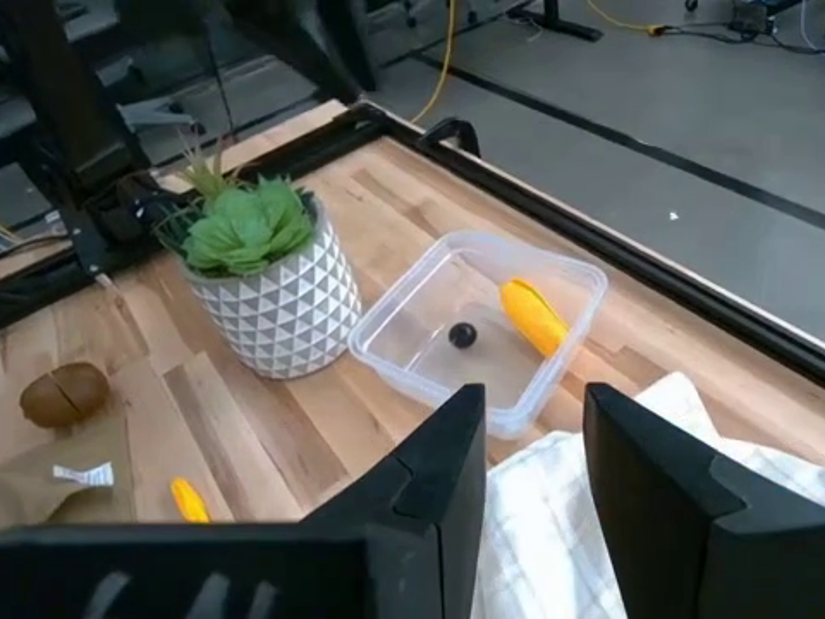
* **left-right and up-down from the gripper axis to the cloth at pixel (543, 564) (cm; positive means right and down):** [+2.3, +21.0]
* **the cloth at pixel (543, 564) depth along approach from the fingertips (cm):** 16.8
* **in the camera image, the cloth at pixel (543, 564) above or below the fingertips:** below
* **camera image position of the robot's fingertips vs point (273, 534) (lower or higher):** higher
